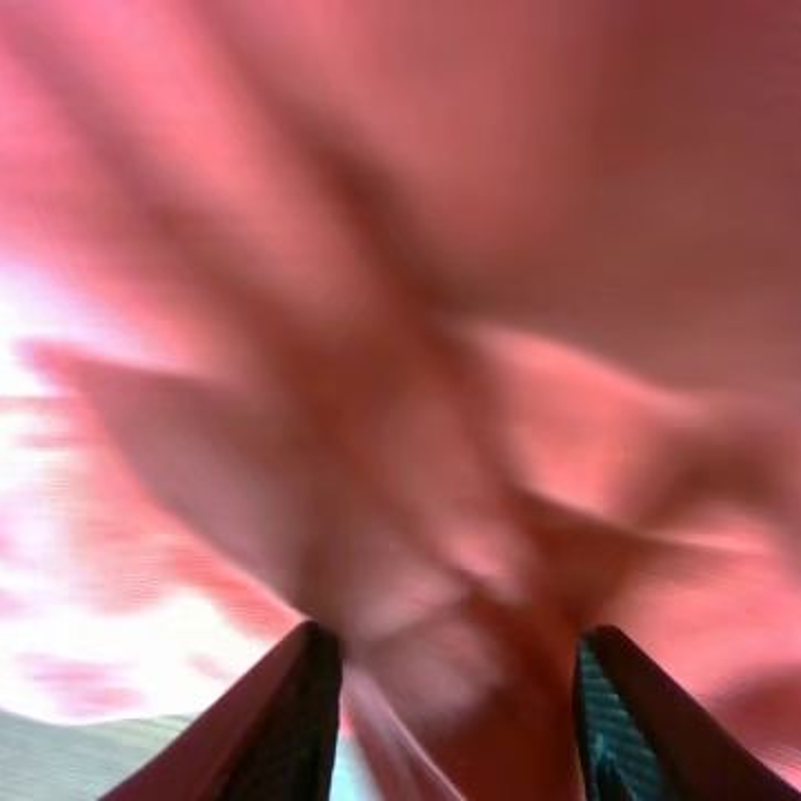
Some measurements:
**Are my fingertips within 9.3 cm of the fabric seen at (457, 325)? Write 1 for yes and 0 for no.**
1

